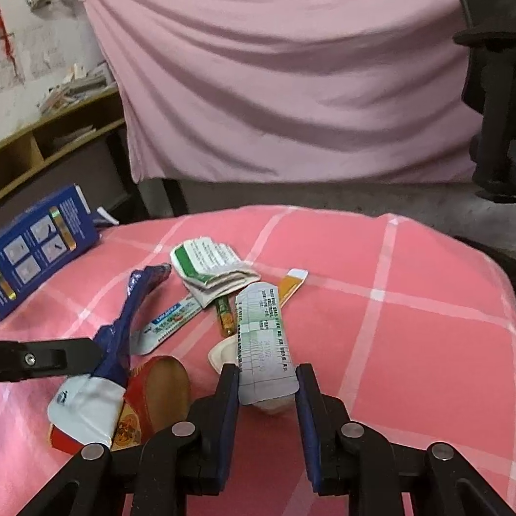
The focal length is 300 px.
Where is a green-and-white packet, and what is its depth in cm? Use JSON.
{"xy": [267, 366], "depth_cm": 11.3}
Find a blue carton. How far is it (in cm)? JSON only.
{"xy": [47, 227], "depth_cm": 26.0}
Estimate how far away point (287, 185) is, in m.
1.114
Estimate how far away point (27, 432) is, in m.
0.133
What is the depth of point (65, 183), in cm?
106.8
